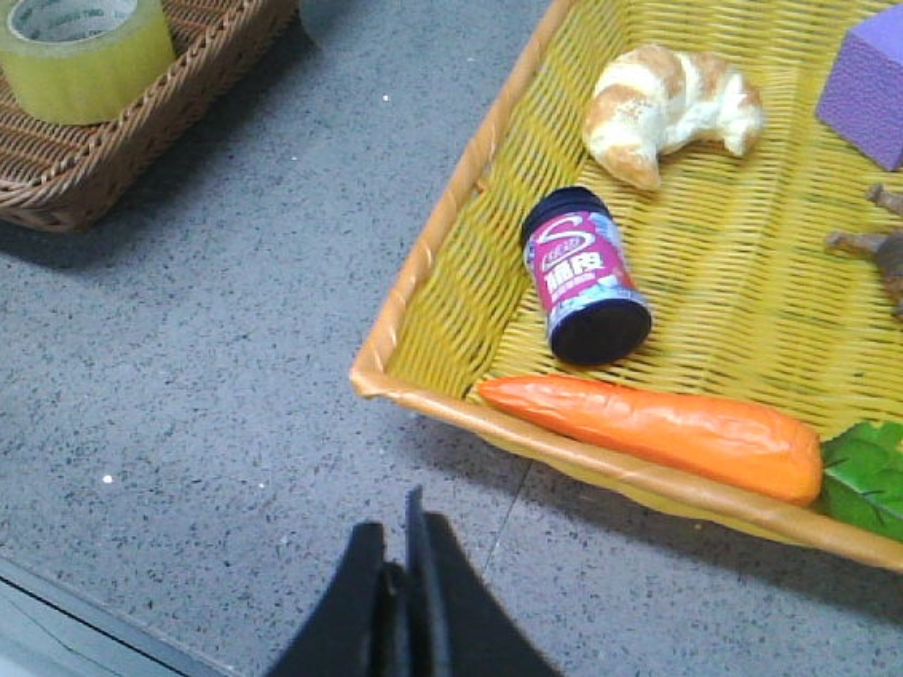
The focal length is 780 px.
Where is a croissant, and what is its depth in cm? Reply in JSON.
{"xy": [666, 96], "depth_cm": 43.8}
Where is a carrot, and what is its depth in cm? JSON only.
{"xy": [656, 430], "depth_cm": 32.5}
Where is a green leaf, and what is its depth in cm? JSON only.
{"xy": [867, 475], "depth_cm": 30.5}
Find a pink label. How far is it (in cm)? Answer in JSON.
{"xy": [584, 273], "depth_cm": 35.8}
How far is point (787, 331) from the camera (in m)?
0.394
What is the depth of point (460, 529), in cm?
34.6
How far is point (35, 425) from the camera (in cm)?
39.0
